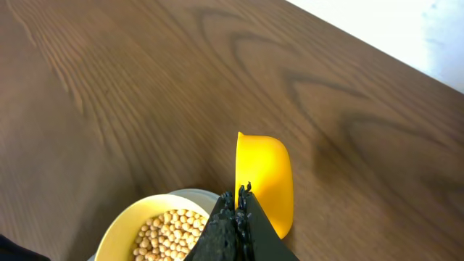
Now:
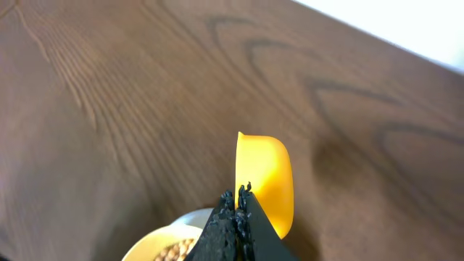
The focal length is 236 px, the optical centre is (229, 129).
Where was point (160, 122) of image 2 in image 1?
[146, 108]
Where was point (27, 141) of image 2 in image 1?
[11, 123]
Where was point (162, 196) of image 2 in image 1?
[145, 177]
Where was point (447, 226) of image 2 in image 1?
[396, 204]
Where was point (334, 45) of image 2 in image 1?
[311, 41]
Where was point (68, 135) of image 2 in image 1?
[54, 119]
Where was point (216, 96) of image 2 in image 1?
[200, 85]
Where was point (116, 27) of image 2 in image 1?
[105, 14]
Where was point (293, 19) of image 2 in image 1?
[276, 15]
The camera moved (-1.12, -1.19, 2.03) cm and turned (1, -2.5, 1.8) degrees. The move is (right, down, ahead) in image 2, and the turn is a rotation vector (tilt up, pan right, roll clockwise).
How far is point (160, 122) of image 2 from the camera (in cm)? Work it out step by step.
In image 1: (146, 108)
Lens distortion: small
With the camera's turn undone = (146, 108) rotated by (-1, 2.5, -1.8) degrees = (157, 115)
Shift in y = 115 - 122 = -7 px, too small to triangulate
Depth by eye ≈ 34.0 cm
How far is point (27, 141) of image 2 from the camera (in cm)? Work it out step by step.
In image 1: (11, 123)
Lens distortion: small
With the camera's turn undone = (11, 123) rotated by (-1, 2.5, -1.8) degrees = (29, 134)
Shift in y = 134 - 141 = -7 px, too small to triangulate
Depth by eye ≈ 40.1 cm
